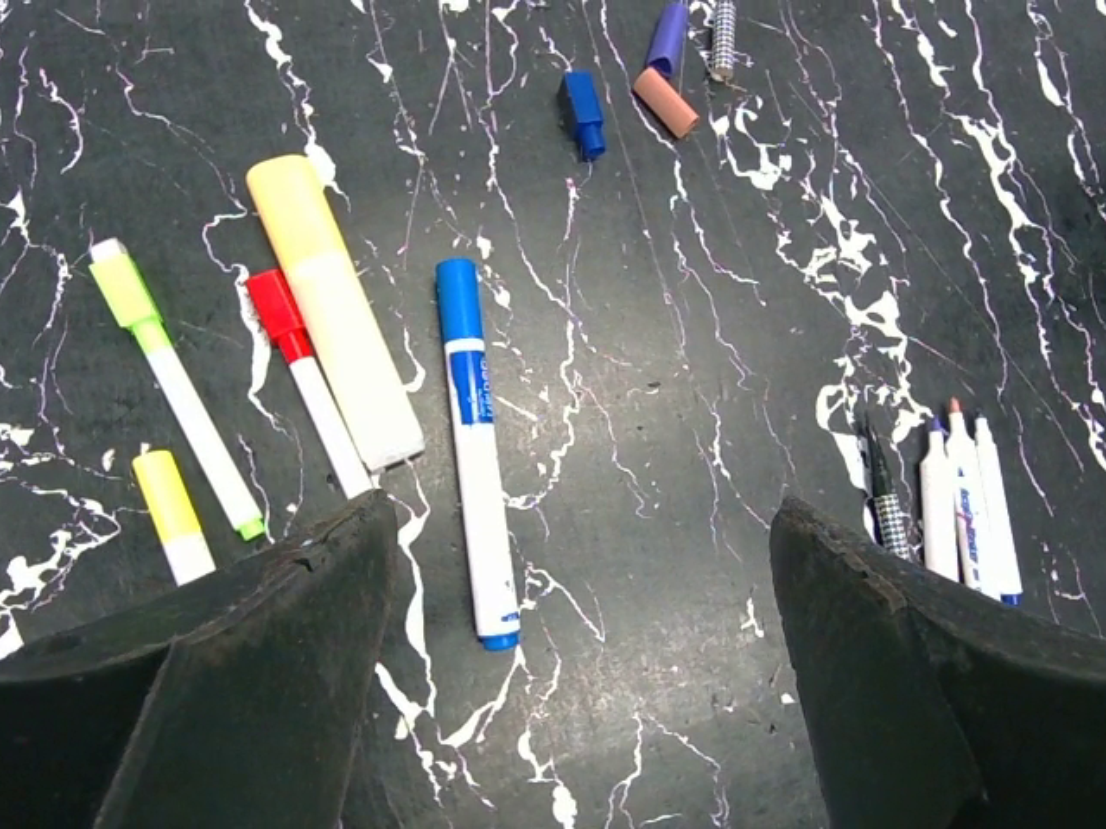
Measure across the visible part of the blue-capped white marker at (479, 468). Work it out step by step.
True span ≈ 14.3 cm
Edges: (454, 259), (501, 648)
Span in pixels = √((501 - 454)² + (648 - 259)²) = 392 px
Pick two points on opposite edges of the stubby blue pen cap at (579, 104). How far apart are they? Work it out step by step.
True span ≈ 3.7 cm
Edges: (571, 71), (594, 157)
Span in pixels = √((594 - 571)² + (157 - 71)²) = 89 px
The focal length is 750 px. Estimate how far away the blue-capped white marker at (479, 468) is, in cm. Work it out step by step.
Depth = focal length · true span / span in pixels = 750 · 14.3 / 392 = 27.4 cm
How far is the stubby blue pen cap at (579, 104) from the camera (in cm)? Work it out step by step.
Depth = focal length · true span / span in pixels = 750 · 3.7 / 89 = 31.2 cm
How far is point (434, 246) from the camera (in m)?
0.29
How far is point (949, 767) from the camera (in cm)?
7.5
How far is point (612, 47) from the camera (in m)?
0.33
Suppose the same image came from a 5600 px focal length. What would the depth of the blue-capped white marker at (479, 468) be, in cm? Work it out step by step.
Depth = focal length · true span / span in pixels = 5600 · 14.3 / 392 = 204.3 cm
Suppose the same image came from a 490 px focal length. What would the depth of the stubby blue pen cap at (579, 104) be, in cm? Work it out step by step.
Depth = focal length · true span / span in pixels = 490 · 3.7 / 89 = 20.4 cm
